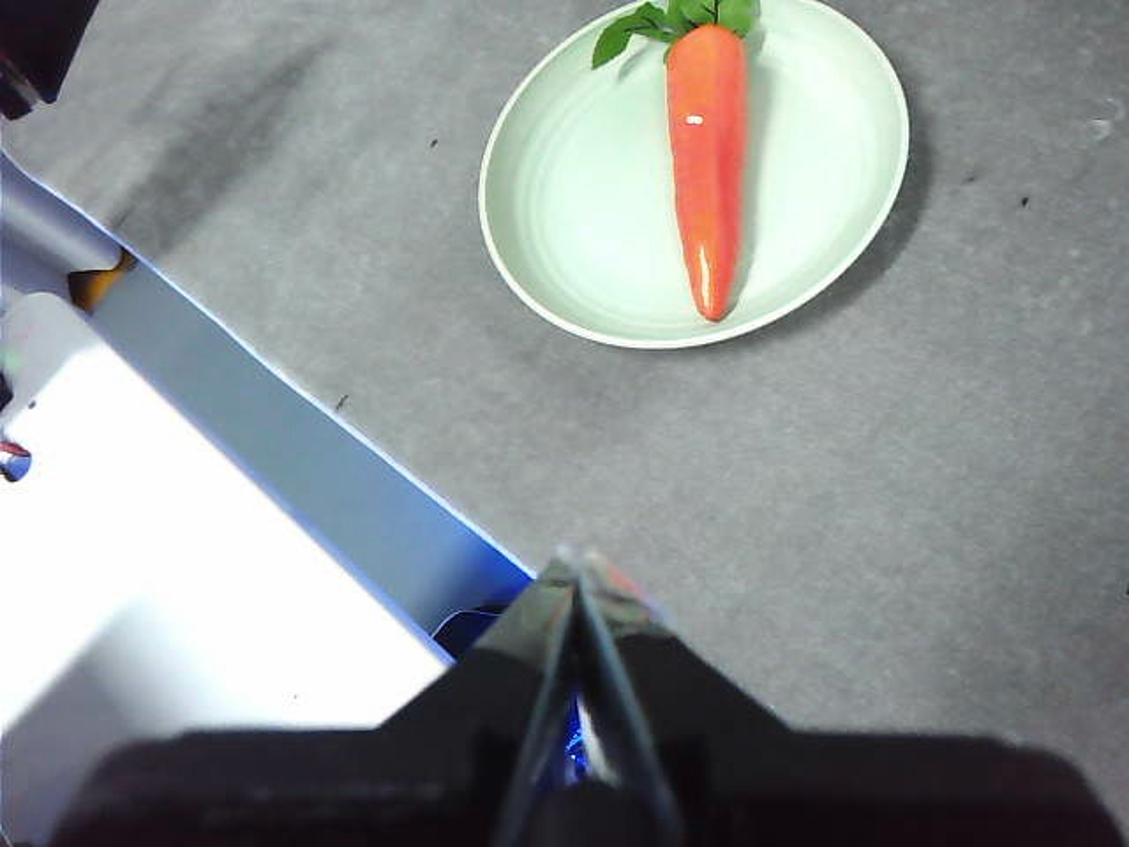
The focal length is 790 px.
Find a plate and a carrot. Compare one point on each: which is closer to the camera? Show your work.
Plate: pixel (574, 180), depth ≈ 41.0 cm
Carrot: pixel (708, 104), depth ≈ 35.9 cm
Depths: 35.9 < 41.0
Closer to the camera: carrot
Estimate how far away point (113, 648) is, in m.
0.391
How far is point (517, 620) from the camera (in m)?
0.103
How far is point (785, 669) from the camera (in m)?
0.304
